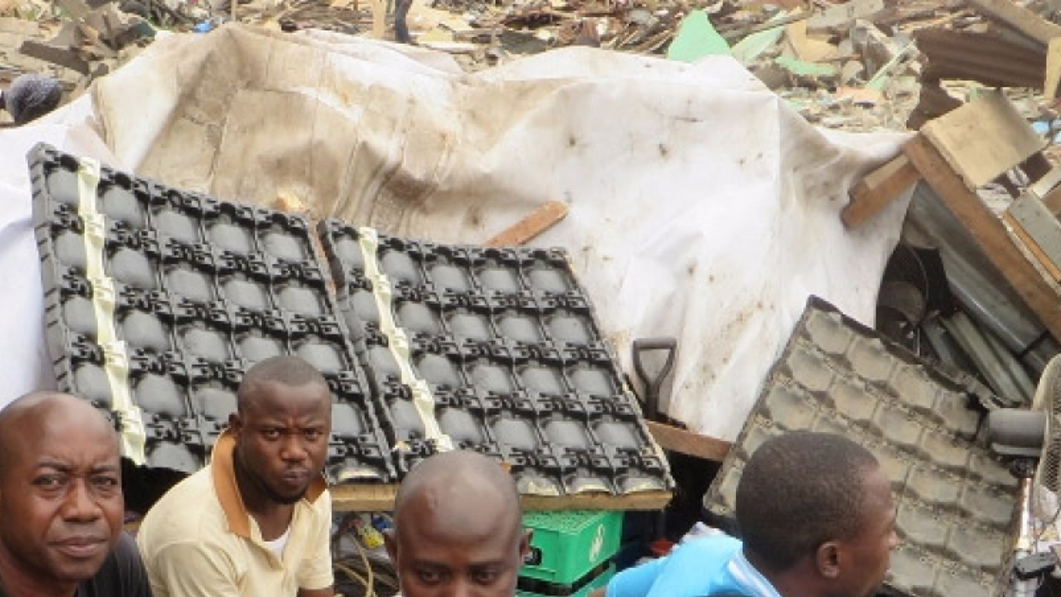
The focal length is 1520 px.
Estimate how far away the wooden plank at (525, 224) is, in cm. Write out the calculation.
Opposite edges: (493, 247), (563, 202)
Physical size ≈ 35.6 cm
Apparent size = √((563 − 493)² + (247 − 202)²) = 83 px
Depth = focal length × physical size / apparent size = 1520 × 35.6 / 83 = 652.0 cm
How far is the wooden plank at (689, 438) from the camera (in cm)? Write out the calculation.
Opposite edges: (647, 427), (730, 448)
Physical size ≈ 33.7 cm
Apparent size = √((730 − 647)² + (448 − 427)²) = 86 px
Depth = focal length × physical size / apparent size = 1520 × 33.7 / 86 = 595.6 cm
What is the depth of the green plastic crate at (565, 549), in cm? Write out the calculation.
Opposite edges: (523, 523), (622, 523)
Physical size ≈ 34.6 cm
Apparent size = 622 − 523 = 99 px
Depth = focal length × physical size / apparent size = 1520 × 34.6 / 99 = 531.2 cm
